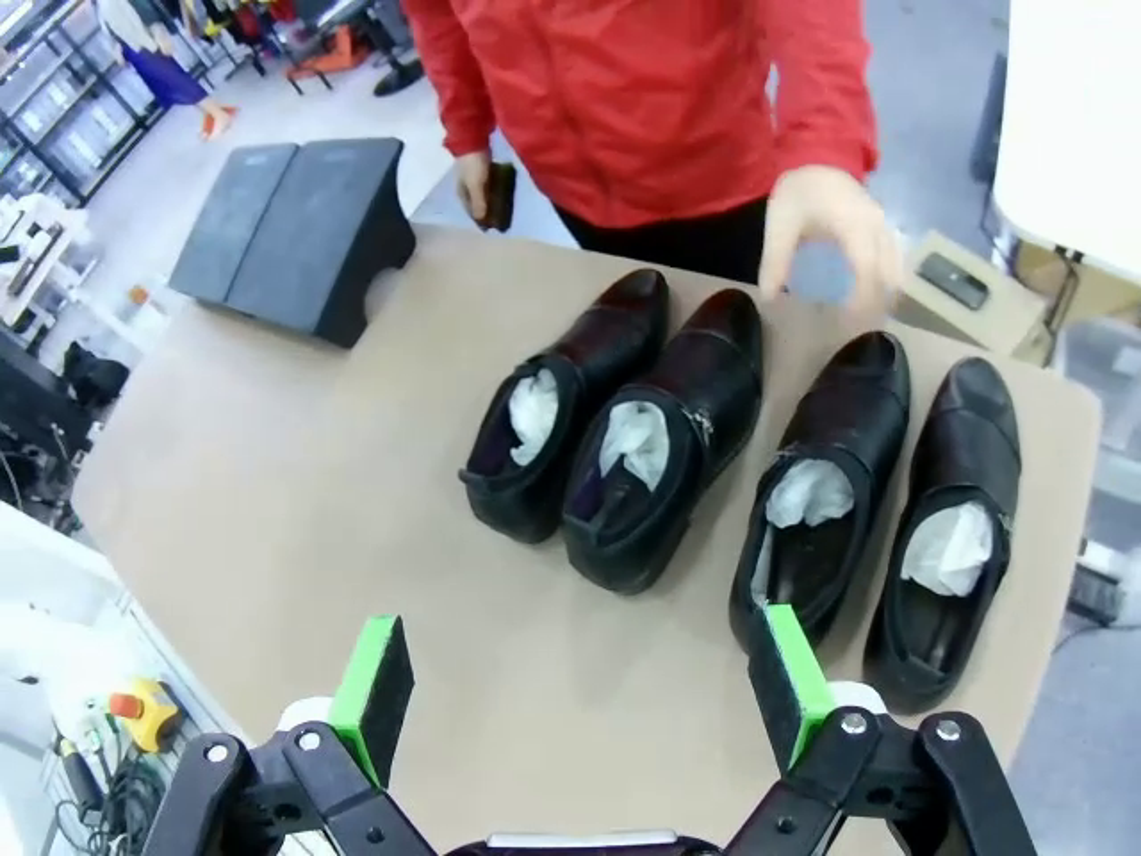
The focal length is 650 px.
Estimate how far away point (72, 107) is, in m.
3.710
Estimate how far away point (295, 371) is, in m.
0.730
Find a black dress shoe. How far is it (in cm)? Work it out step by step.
Position in the image: (696, 402)
Endpoints: (610, 399), (721, 471)
Size in pixels = √((721 - 610)² + (471 - 399)²) = 132 px
Physical size ≈ 9.6 cm
Distance = focal length · physical size / size in pixels = 650 · 9.6 / 132 = 47.3 cm
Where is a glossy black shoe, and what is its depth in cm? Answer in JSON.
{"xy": [968, 455], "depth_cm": 37.1}
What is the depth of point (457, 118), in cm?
73.0
